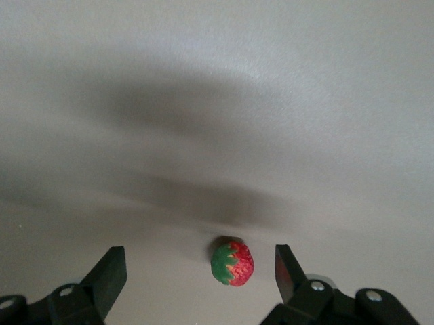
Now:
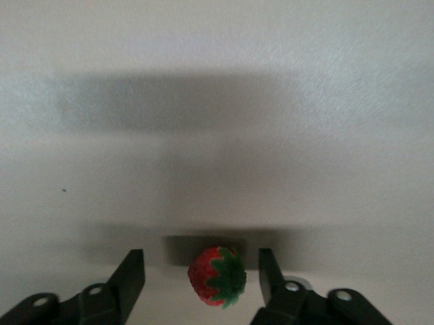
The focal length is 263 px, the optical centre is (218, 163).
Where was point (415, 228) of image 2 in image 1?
[53, 51]
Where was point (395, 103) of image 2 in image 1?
out of view
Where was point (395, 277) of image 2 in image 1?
[36, 97]
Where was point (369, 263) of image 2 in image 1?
[13, 77]
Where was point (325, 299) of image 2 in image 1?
on the gripper
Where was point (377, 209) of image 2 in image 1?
[20, 21]
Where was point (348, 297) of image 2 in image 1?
on the gripper
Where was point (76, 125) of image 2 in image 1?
out of view
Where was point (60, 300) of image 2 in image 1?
on the gripper
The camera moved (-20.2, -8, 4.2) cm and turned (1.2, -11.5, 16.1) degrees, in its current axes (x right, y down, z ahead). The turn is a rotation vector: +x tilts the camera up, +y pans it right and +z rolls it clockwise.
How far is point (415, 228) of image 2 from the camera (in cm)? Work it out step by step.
In image 1: (53, 51)
Lens distortion: small
Without the rotation = (53, 51) rotated by (-1.2, 11.5, -16.1) degrees = (99, 106)
Parallax in x = 99 − 415 = -316 px
Pixels from centre = 99 − 218 = -119 px
Depth = (focal length × move right − pixels from centre × move ahead) ÷ parallax = (263 × (-20.2) − (-119) × 4.2) ÷ (-316) = (-5312.6 − (-499.8)) ÷ (-316) = -4812.8 ÷ (-316) = 15.2 cm
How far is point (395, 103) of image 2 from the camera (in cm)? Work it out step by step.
In image 1: out of view, so can't triangulate
Depth by eye ≈ 13.6 cm
